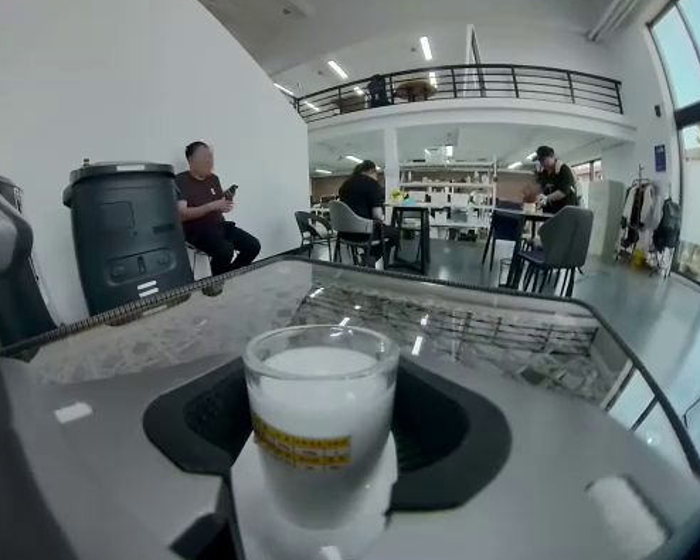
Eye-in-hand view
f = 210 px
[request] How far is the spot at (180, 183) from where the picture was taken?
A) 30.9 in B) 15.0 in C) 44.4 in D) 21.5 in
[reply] C)
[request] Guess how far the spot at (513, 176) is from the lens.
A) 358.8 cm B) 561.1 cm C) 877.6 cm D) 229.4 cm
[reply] B)
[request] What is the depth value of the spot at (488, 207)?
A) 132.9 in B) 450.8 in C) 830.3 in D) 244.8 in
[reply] A)
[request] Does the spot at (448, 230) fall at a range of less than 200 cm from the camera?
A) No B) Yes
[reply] A)
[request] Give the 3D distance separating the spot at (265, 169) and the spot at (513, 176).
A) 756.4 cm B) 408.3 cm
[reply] A)
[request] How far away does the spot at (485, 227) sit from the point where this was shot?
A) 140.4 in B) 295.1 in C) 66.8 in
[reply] A)
